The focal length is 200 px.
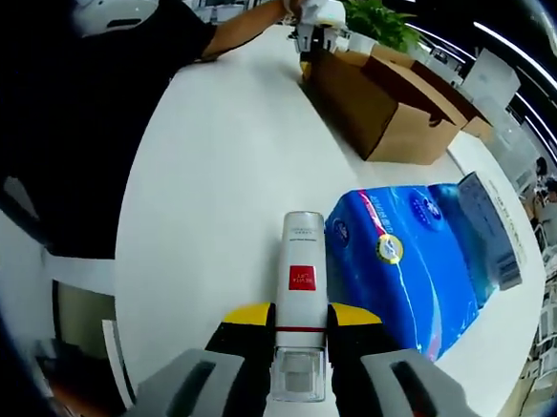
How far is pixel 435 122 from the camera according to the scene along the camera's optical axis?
189mm

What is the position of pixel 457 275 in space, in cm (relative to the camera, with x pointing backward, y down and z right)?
(-9.8, 4.9, 13.1)

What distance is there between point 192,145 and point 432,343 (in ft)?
0.935

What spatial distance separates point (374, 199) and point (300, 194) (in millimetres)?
81

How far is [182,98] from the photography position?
27.5 cm

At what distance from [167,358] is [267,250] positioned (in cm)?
12.1

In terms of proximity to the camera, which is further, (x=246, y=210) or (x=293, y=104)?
(x=293, y=104)

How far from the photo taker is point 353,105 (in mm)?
239

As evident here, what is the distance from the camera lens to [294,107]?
0.948 ft

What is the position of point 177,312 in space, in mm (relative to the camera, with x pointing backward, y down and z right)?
(-121, 76, -76)

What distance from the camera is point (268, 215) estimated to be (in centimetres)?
17.7

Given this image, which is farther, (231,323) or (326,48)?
(326,48)

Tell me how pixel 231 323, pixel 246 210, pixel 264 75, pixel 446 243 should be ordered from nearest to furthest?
pixel 231 323 → pixel 446 243 → pixel 246 210 → pixel 264 75

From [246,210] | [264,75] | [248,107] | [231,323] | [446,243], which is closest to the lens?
[231,323]

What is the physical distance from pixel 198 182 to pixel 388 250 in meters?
0.173

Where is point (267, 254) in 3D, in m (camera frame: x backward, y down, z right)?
(-0.157, 0.036, -0.009)

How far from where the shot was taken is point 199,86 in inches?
11.99

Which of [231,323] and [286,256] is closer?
[231,323]

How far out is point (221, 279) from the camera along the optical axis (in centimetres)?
14.1

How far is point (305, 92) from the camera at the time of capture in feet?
1.082

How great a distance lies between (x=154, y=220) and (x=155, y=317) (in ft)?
0.276

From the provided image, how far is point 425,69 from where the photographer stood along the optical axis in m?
0.325

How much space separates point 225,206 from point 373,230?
123 mm
